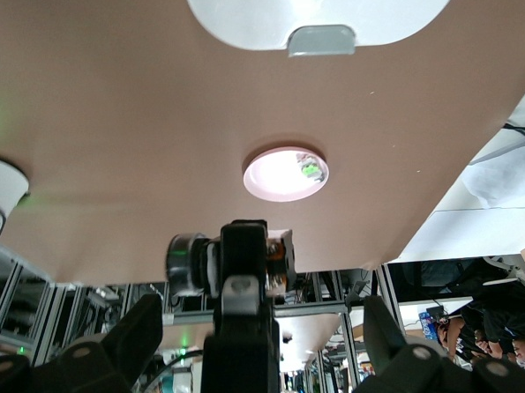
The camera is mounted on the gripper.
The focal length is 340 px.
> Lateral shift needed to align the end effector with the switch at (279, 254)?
0.006 metres right
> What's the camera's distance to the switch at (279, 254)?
0.295 metres
